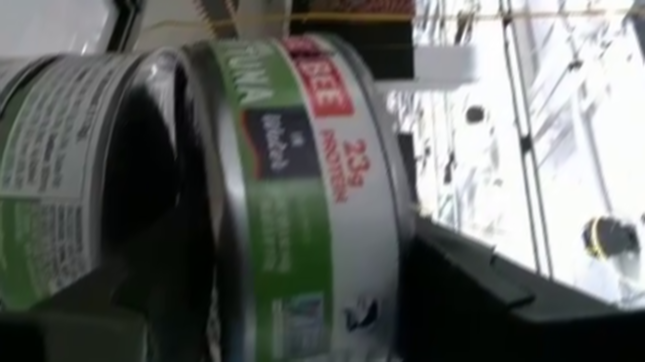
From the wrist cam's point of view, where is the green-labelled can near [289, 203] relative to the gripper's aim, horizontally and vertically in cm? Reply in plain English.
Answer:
Move the gripper 0.4 cm left and 1.7 cm up.
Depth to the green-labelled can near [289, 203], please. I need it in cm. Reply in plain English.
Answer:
Around 8.0 cm.
